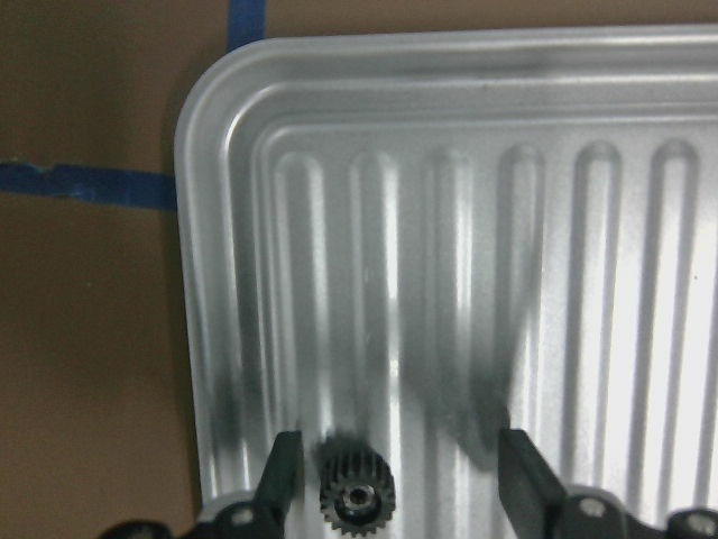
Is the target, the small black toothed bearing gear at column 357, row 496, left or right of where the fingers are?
left
